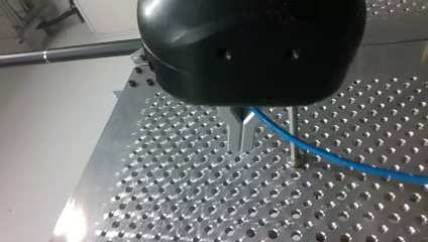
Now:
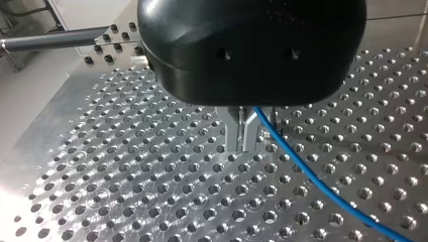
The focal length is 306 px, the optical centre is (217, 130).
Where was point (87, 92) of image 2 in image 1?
[137, 117]
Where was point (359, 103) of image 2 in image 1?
[368, 134]
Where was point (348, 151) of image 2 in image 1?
[357, 180]
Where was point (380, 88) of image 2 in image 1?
[385, 119]
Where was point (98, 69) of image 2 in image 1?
[142, 92]
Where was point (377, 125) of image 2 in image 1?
[381, 156]
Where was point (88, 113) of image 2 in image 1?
[141, 138]
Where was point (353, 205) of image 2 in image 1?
[360, 226]
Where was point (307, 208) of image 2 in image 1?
[325, 228]
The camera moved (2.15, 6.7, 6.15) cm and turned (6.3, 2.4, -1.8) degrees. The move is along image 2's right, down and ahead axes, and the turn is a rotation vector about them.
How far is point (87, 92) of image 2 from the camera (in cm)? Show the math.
Same point in image 1: (137, 117)
Lens distortion: small
Corrected for the turn = (137, 117) rotated by (-6.3, -2.4, 1.8) degrees = (123, 148)
Parallax in y = 148 - 92 = 56 px
Pixels from centre = 148 - 130 = 18 px
Depth = (focal length * move down - pixels from centre * move ahead) / parallax = (306 * 6.7 - 18 * 6.15) / 56 = (2050.2 - 110.7) / 56 = 1939.5 / 56 = 34.6 cm
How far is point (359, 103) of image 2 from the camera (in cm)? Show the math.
Same point in image 1: (368, 134)
Lens distortion: small
Corrected for the turn = (368, 134) rotated by (-6.3, -2.4, 1.8) degrees = (353, 172)
Parallax in y = 172 - 103 = 69 px
Pixels from centre = 172 - 130 = 42 px
Depth = (focal length * move down - pixels from centre * move ahead) / parallax = (306 * 6.7 - 42 * 6.15) / 69 = (2050.2 - 258.3) / 69 = 1791.9 / 69 = 26.0 cm
